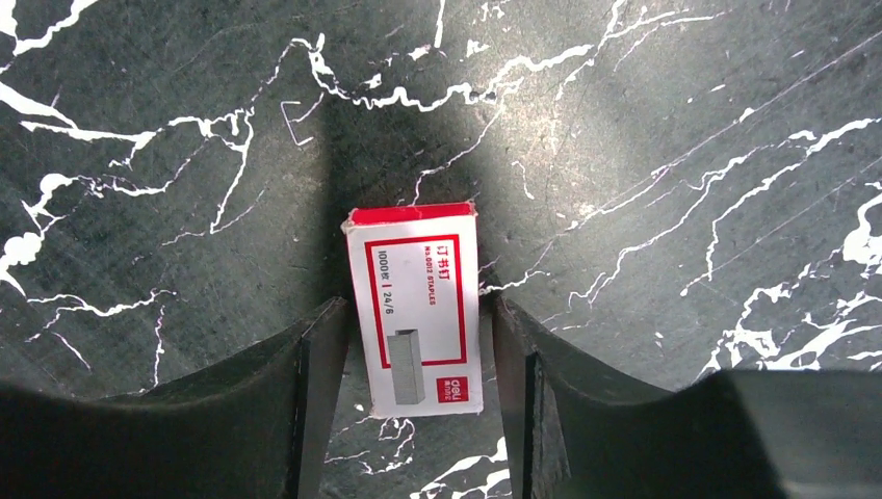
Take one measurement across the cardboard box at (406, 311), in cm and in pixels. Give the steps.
Actual size: about 3.5 cm
Edges: (359, 314), (476, 307)
Size in the image = sqrt((476 - 359)^2 + (314 - 307)^2) = 117 px
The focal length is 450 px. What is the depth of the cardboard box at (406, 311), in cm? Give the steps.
Distance = focal length * actual size / size in the image = 450 * 3.5 / 117 = 13.5 cm
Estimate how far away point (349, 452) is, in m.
0.175
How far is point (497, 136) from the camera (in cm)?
13.4
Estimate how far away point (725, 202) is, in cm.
14.3
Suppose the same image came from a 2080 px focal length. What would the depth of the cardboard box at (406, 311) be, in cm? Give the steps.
Distance = focal length * actual size / size in the image = 2080 * 3.5 / 117 = 62.2 cm
